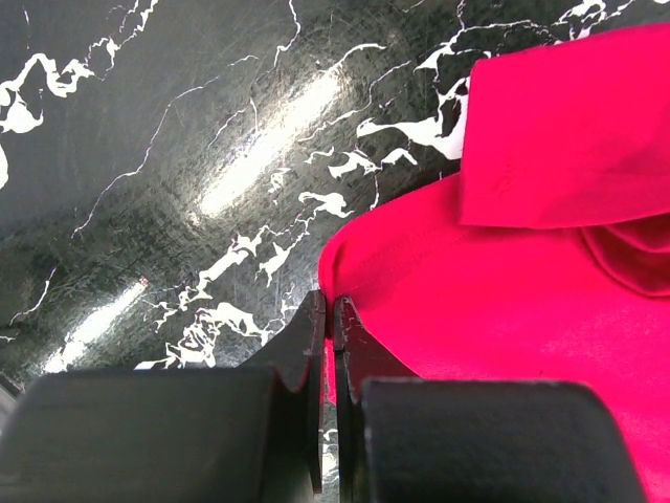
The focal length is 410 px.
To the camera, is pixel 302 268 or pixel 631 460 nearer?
pixel 631 460

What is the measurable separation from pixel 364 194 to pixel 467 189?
53 mm

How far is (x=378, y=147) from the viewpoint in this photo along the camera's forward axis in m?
0.167

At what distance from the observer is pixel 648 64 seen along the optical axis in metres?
0.118

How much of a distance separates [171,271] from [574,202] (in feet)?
0.578

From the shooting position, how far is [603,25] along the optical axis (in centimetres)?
14.2

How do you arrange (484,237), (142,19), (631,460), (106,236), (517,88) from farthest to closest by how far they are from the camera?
(106,236) > (142,19) > (484,237) > (517,88) > (631,460)

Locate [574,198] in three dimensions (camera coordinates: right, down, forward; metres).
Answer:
(0.076, -0.018, 0.130)

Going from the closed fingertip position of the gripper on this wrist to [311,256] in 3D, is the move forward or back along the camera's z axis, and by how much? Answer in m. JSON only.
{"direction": "forward", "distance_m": 0.038}

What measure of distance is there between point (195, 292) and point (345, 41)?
134 millimetres

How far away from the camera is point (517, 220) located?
133mm

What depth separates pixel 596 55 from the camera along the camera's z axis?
118 mm

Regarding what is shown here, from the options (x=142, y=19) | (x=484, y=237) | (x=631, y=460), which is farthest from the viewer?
(x=142, y=19)

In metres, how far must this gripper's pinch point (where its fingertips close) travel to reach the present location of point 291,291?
0.050

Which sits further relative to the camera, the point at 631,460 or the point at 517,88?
the point at 517,88

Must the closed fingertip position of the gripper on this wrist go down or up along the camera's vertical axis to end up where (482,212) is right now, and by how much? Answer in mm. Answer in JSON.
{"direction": "up", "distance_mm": 33}

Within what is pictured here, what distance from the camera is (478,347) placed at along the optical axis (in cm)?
15.7

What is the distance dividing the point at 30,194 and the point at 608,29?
260mm

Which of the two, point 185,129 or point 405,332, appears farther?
point 185,129

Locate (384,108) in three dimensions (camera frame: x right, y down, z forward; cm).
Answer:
(1.9, -5.8, 16.2)

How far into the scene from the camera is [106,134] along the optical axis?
7.25 inches

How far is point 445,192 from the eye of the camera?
139 millimetres

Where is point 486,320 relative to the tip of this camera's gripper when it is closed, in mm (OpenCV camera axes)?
(58, 5, 3)

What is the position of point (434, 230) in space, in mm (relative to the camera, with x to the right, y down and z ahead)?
(35, -9, 143)

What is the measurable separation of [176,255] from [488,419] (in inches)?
7.48

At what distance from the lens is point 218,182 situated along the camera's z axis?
183 mm

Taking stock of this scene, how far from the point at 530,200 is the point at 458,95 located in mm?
53
